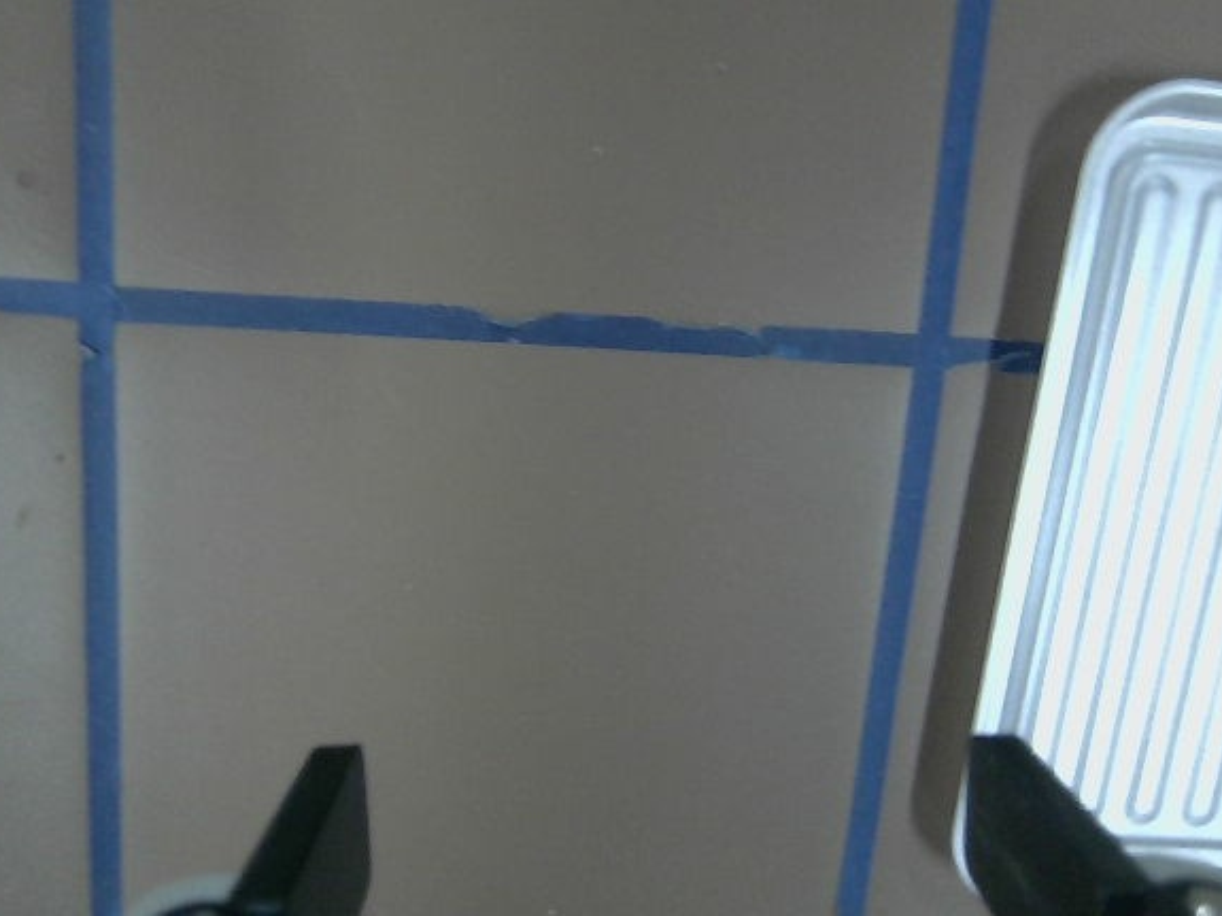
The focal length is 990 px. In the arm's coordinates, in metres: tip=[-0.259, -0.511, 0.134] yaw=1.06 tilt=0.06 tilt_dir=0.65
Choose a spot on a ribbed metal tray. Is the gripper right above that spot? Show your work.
Ribbed metal tray: at (1123, 666)
Going straight down, the gripper lands at: (601, 536)
Gap right in the picture ≈ 0.165 m
Gap up in the picture ≈ -0.049 m
Picture right, in the arm's axes = (cos(yaw), sin(yaw)) = (cos(1.06), sin(1.06)) = (0.489, 0.872)
Picture up, in the arm's axes = (-sin(yaw), cos(yaw)) = (-0.872, 0.489)
Move = gap right × picture right + gap up × picture up = 0.165 × (0.489, 0.872) + (-0.049) × (-0.872, 0.489) = (0.123, 0.120) m
Target = tip + move = (-0.259, -0.511) + (0.123, 0.120) = (-0.136, -0.391) m
Distance to move = √(0.123² + 0.120²) = 0.172 m
Lined up (within 0.02 m)? 0.172 ≥ 0.02, so no
